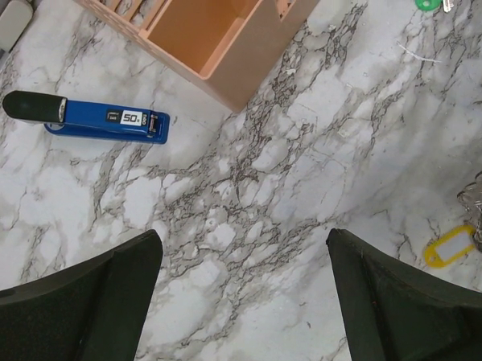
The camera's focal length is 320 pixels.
The horizontal direction the yellow-tagged key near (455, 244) must move in the image to reach the blue stapler is left.
Vertical direction in the photo, the blue stapler to the yellow-tagged key: down.
